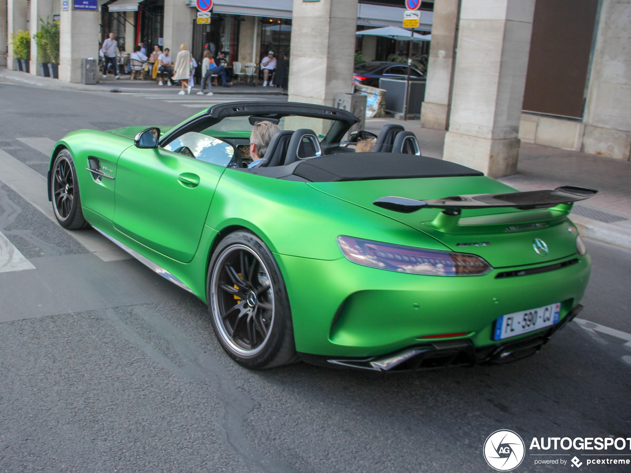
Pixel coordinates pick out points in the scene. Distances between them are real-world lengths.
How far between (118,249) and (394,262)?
10.6ft

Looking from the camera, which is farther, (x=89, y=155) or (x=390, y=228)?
(x=89, y=155)

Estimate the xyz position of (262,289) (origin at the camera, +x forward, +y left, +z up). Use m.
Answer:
(3.29, 0.27, -0.27)

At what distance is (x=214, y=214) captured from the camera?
11.9 ft

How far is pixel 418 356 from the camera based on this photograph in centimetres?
284

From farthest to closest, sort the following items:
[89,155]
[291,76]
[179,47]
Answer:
[179,47] > [291,76] > [89,155]

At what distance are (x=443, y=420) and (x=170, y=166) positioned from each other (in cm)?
232

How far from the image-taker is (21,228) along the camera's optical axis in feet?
18.8

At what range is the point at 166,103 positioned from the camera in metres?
18.8

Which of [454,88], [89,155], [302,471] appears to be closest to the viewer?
[302,471]

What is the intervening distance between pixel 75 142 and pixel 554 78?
11667 mm

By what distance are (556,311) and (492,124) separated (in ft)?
23.1

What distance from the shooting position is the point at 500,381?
3524 millimetres

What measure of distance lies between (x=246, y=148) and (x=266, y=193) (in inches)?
68.7

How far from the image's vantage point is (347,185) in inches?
134

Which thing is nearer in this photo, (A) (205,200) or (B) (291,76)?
(A) (205,200)

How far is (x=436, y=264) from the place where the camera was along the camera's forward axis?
2868 mm

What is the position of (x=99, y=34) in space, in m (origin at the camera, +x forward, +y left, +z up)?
(38.63, 13.01, 12.18)

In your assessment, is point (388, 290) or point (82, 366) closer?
point (388, 290)

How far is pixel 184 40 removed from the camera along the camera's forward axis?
91.7 ft

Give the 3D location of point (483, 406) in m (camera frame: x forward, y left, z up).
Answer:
(3.24, -0.85, -0.86)

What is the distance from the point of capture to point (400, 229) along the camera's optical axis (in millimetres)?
2972

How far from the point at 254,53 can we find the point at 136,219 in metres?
28.7
